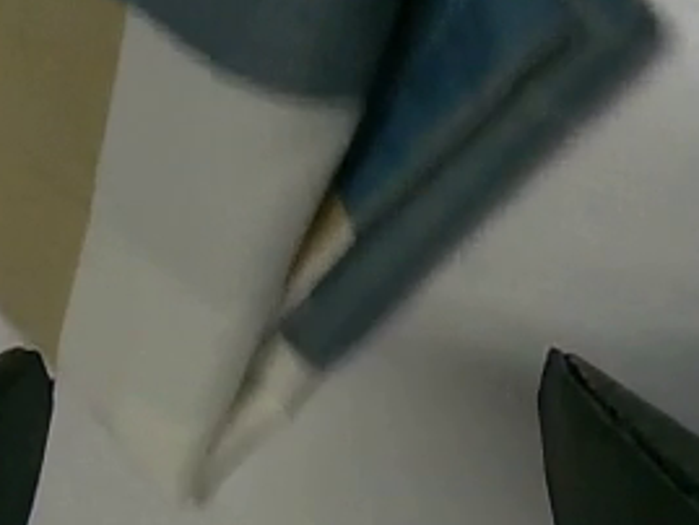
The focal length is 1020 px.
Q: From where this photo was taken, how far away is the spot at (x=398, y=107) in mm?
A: 217 millimeters
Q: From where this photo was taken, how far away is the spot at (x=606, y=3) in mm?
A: 201 millimeters
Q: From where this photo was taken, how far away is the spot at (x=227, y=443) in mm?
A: 274 millimeters
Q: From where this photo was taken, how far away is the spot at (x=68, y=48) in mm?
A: 243 millimeters
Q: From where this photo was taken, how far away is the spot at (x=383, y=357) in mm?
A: 252 millimeters
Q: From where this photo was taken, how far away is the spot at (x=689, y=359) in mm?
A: 218 millimeters
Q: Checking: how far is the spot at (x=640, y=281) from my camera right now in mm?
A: 220 millimeters
